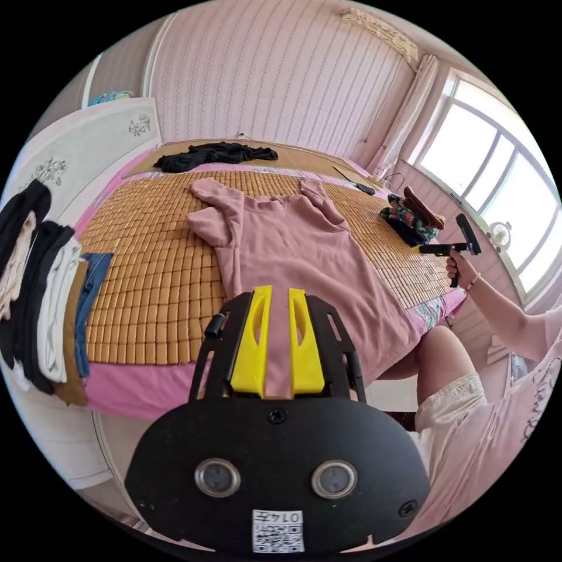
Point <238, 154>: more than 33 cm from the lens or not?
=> Yep
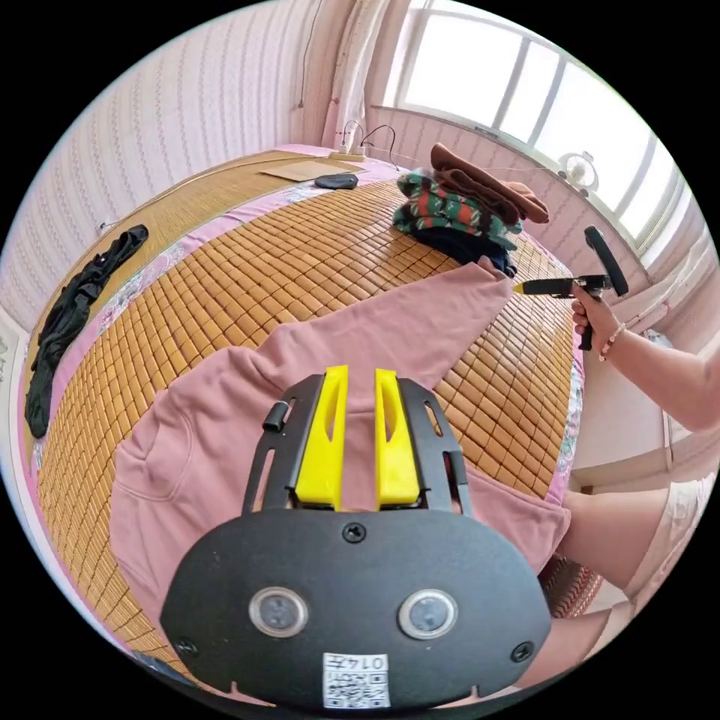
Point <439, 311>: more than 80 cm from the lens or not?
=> Nope
